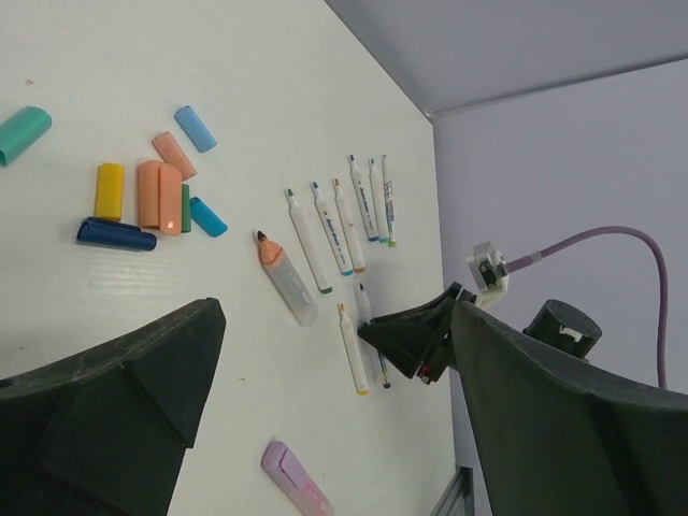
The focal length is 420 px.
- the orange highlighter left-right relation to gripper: Left
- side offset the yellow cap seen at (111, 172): Left by 5 inches
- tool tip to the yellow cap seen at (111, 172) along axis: 4 inches
